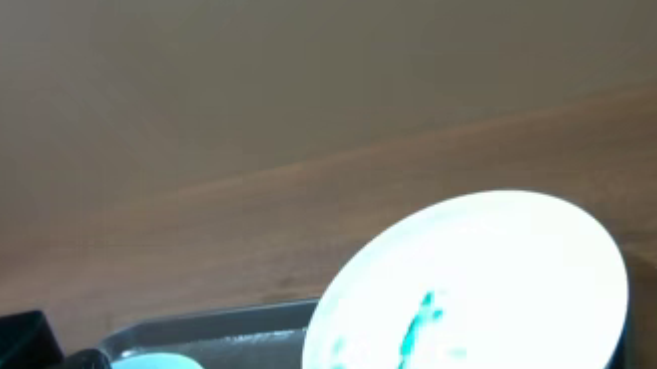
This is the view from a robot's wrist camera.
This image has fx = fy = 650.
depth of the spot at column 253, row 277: 21.7 in
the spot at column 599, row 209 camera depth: 16.7 in
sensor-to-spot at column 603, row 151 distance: 19.1 in
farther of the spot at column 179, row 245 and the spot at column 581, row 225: the spot at column 179, row 245
